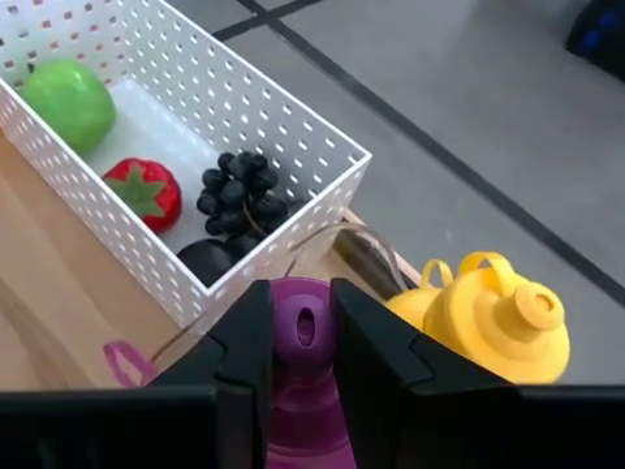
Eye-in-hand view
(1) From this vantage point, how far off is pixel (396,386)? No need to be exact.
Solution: Around 6 cm.
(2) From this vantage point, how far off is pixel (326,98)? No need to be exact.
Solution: Around 174 cm.
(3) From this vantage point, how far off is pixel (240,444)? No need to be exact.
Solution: Around 5 cm.
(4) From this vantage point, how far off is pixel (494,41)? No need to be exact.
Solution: Around 218 cm.
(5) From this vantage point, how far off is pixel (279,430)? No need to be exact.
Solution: Around 10 cm.
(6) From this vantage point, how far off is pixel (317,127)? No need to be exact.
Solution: Around 29 cm.
